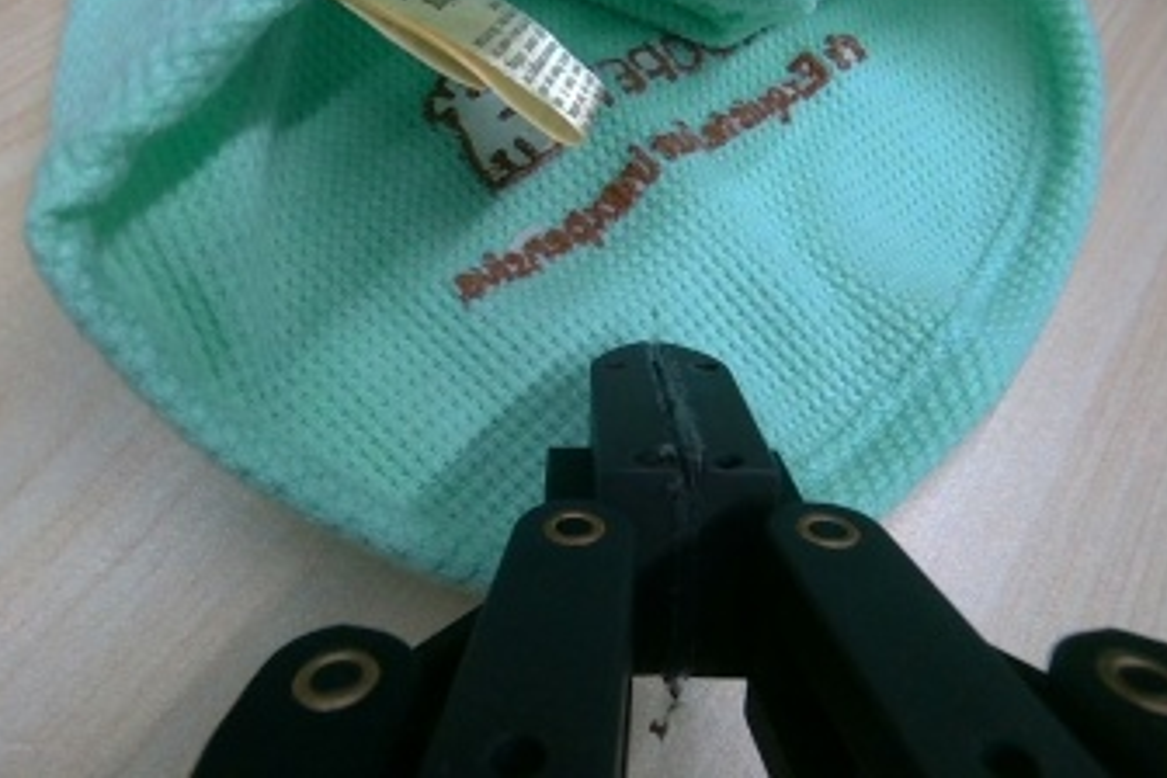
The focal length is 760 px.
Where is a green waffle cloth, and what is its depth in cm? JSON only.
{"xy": [356, 269], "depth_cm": 9.7}
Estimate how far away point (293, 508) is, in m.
0.093
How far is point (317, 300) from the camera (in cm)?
9.5
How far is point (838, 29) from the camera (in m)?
0.146
